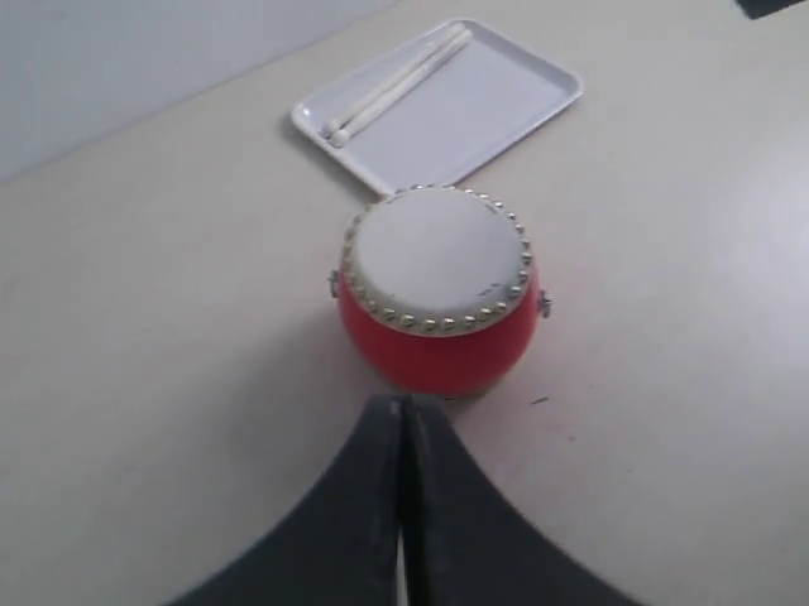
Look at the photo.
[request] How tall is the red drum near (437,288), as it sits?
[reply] It stands 4.2 inches high.
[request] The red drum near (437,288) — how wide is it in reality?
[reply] About 5.1 inches, judging by the image.
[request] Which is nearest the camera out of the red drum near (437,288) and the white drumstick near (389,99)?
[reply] The red drum is nearer the lens.
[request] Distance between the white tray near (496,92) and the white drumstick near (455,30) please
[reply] Somewhere around 4.0 inches.
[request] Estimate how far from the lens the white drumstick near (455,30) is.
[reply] Somewhere near 27.0 inches.
